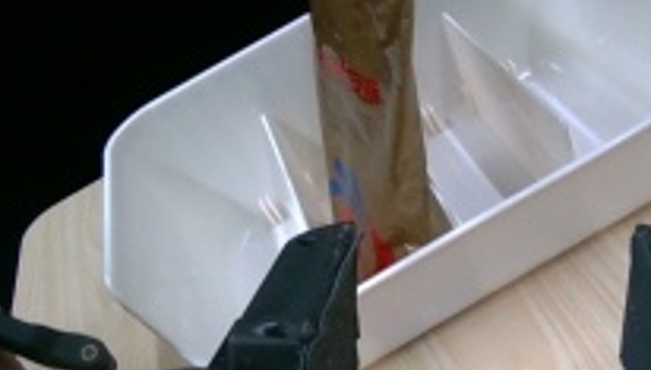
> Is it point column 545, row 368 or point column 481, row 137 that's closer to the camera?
point column 545, row 368
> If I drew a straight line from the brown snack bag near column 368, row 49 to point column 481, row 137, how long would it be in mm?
134
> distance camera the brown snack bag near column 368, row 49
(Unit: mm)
239
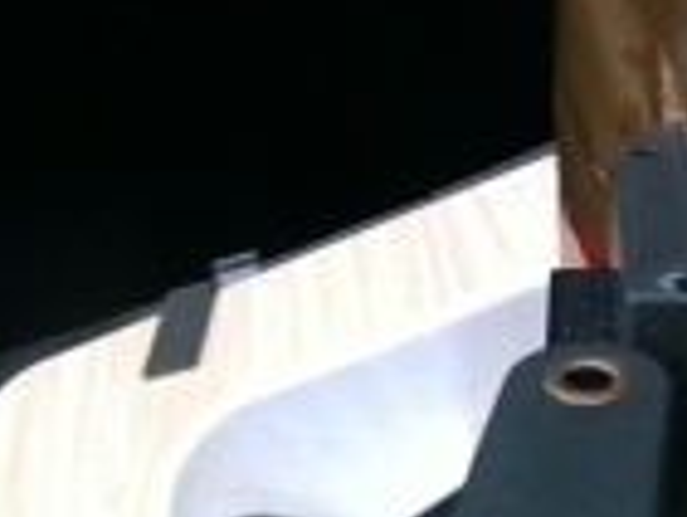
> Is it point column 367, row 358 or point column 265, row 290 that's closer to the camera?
point column 367, row 358
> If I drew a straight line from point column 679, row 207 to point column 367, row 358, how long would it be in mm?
184
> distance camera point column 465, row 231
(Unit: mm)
425
